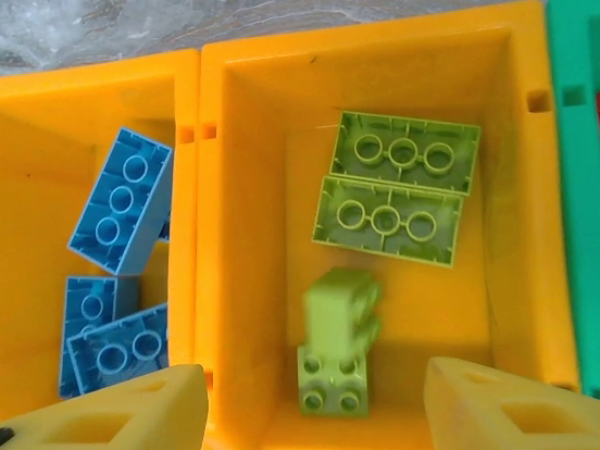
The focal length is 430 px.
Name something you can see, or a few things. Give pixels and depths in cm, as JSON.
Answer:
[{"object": "green bin", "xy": [582, 175], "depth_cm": 12.3}, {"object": "blurred lime brick", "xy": [341, 305], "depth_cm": 17.1}]

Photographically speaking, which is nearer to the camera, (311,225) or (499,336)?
(499,336)

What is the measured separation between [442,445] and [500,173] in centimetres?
10.9

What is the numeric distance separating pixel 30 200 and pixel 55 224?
0.019 metres

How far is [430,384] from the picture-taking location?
0.290 ft

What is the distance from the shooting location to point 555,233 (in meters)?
0.125

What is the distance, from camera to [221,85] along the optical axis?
0.157 m

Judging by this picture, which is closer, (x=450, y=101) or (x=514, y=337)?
(x=514, y=337)

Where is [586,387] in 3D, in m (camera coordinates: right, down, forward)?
(0.081, 0.046, 0.118)

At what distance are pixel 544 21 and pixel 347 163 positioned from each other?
93mm

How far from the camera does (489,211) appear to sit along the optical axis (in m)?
0.180

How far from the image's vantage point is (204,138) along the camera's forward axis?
158mm

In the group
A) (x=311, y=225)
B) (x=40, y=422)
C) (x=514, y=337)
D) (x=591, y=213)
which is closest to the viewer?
(x=40, y=422)

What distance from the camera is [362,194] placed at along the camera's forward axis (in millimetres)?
192

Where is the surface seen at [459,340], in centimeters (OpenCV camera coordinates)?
(7.5, 5.4, 19.7)

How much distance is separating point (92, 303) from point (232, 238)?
4.49 inches

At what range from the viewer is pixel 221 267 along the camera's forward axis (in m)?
0.152

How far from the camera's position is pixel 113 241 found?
0.197 m
